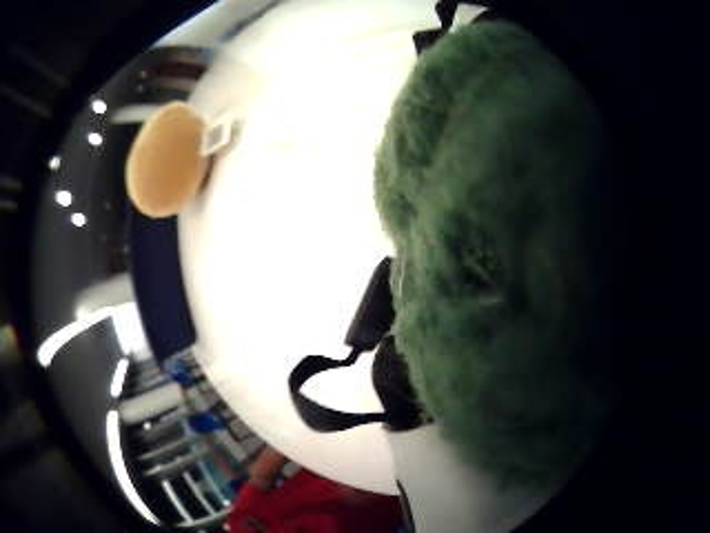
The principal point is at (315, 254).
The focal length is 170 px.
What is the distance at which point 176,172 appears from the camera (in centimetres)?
10.7

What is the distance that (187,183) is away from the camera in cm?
12.0
